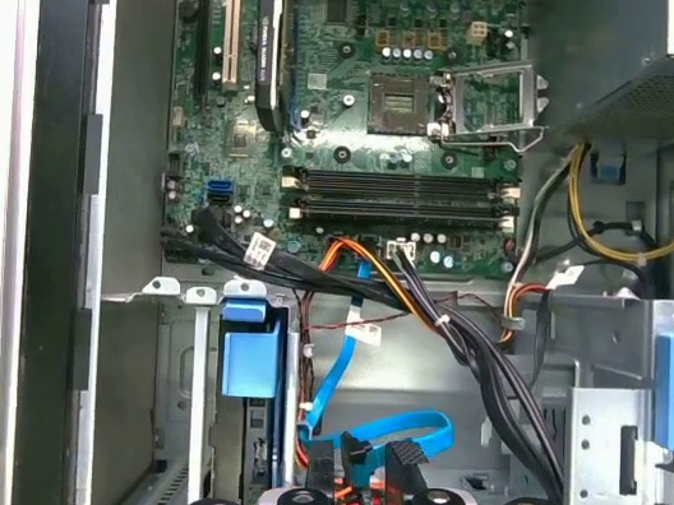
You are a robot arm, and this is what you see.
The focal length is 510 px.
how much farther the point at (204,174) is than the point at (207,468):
14 cm
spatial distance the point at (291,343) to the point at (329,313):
15 cm
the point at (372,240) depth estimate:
34 cm
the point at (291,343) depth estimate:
22 cm
